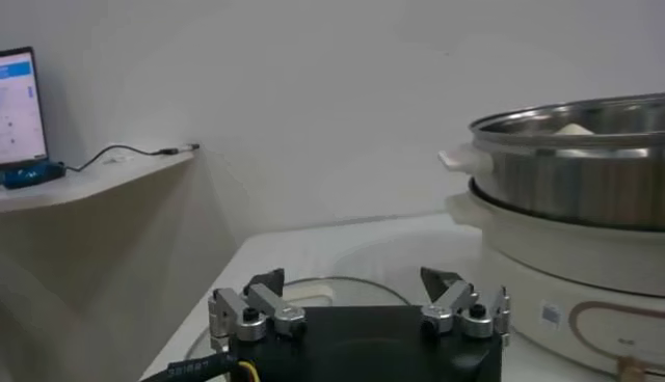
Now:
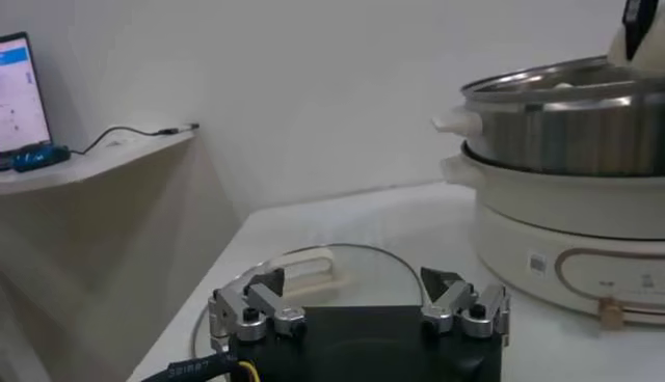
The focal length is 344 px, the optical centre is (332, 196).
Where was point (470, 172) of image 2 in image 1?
[478, 213]
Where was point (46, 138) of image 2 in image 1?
[42, 152]
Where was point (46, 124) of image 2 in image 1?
[43, 138]
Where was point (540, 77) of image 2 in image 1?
[550, 116]
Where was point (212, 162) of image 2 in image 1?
[211, 184]
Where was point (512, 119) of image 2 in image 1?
[526, 163]
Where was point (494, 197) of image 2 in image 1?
[503, 240]
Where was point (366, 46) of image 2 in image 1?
[372, 75]
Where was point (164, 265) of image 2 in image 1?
[154, 287]
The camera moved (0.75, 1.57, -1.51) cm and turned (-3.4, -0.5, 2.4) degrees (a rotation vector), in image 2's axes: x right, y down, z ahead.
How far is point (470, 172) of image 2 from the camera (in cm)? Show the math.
In image 1: (478, 213)
Lens distortion: small
With the camera's turn undone = (478, 213) rotated by (3.4, 0.5, -2.4) degrees = (482, 186)
Parallax in y = 186 - 172 = 14 px
Pixels from centre = 186 - 196 = -10 px
Depth = (focal length · move down - pixels from centre · move ahead) / parallax = (344 · 1.57 - (-10) · (-1.51)) / 14 = (540.08 - 15.1) / 14 = 524.98 / 14 = 37.5 cm
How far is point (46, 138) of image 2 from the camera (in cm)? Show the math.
In image 1: (42, 152)
Lens distortion: small
With the camera's turn undone = (42, 152) rotated by (3.4, 0.5, -2.4) degrees = (43, 144)
Parallax in y = 144 - 138 = 6 px, too small to triangulate
Depth ≈ 71.8 cm
